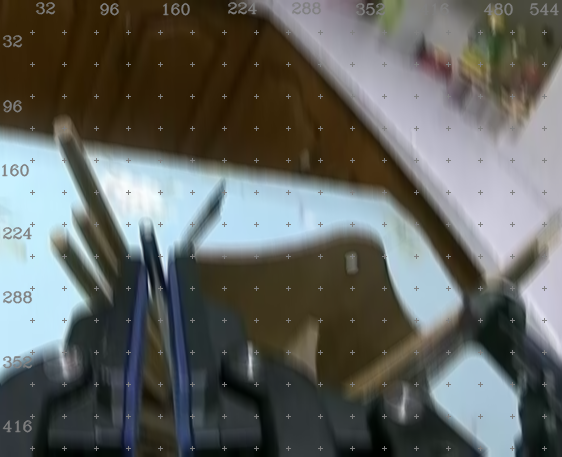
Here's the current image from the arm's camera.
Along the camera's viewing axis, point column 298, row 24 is 1077 mm out.
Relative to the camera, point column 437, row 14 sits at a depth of 1385 mm.
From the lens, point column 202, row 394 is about 79 mm away.
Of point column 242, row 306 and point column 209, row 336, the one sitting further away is point column 242, row 306.
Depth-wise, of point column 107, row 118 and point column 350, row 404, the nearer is point column 350, row 404.
